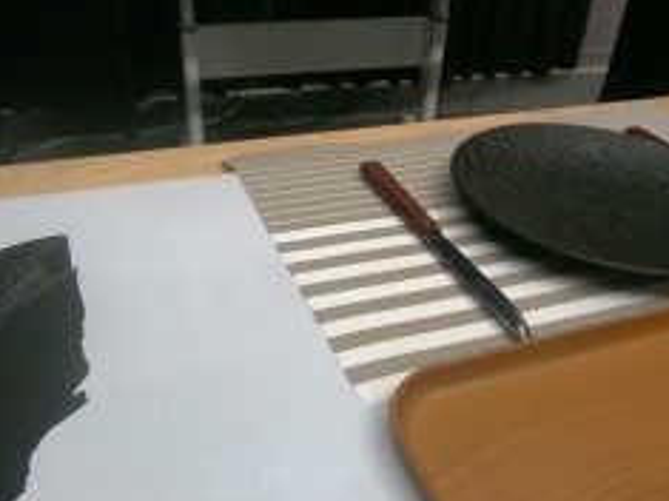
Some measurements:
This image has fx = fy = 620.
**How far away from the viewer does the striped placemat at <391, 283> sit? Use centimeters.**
about 35.6 cm

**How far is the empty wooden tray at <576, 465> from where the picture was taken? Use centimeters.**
about 25.5 cm

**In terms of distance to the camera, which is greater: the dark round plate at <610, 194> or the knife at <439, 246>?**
the dark round plate

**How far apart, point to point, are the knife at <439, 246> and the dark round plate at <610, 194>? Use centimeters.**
about 15.1 cm

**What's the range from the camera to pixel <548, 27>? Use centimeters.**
about 241.8 cm

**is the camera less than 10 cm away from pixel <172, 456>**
no

